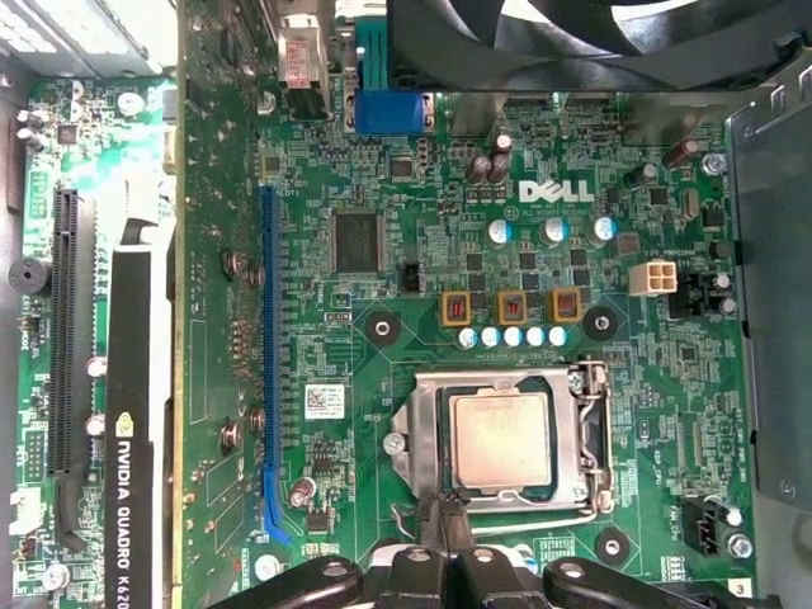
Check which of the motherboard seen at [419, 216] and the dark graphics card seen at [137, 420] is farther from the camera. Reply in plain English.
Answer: Between the dark graphics card seen at [137, 420] and the motherboard seen at [419, 216], the one that lies farther from the camera is the motherboard.
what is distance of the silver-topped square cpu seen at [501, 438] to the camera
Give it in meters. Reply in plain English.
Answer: The depth of the silver-topped square cpu seen at [501, 438] is 0.165 meters.
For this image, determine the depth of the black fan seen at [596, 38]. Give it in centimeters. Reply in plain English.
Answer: Relative to the camera, the black fan seen at [596, 38] sits at a depth of 12.0 centimeters.
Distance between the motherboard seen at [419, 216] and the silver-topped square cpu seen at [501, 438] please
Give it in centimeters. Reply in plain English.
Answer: In the real scene, the motherboard seen at [419, 216] and the silver-topped square cpu seen at [501, 438] are separated by 8.0 centimeters, point to point.
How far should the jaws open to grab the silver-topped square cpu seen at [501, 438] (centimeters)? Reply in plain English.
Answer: A grasp on the silver-topped square cpu seen at [501, 438] requires a jaw opening of about 3.2 centimeters.
